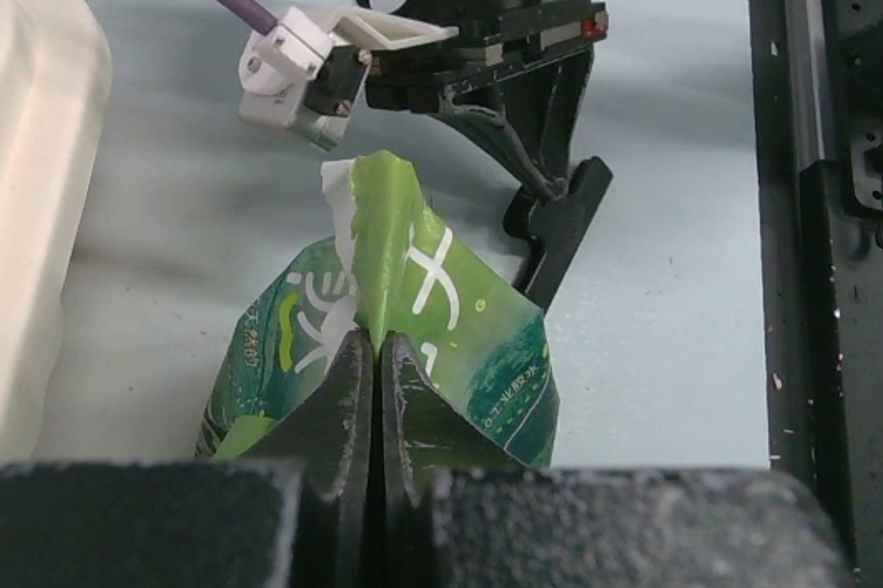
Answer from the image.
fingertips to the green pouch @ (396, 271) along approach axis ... 0.02 m
